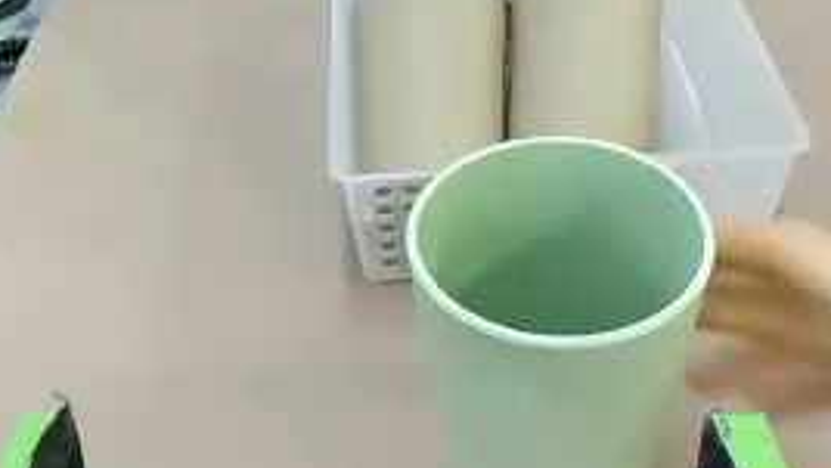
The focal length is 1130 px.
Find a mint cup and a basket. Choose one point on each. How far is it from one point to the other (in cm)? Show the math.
Mint cup: pixel (556, 249), depth ≈ 35.7 cm
Basket: pixel (730, 165), depth ≈ 47.4 cm
Gap across the image ≈ 9.6 cm
Depth gap = 47.4 − 35.7 = 11.7 cm
Straight-line distance = √(gap across the image² + depth gap²) = √(9.6² + 11.7²) = 15.1 cm
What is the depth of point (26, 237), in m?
0.564
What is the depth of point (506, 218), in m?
0.349
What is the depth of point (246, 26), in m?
0.716
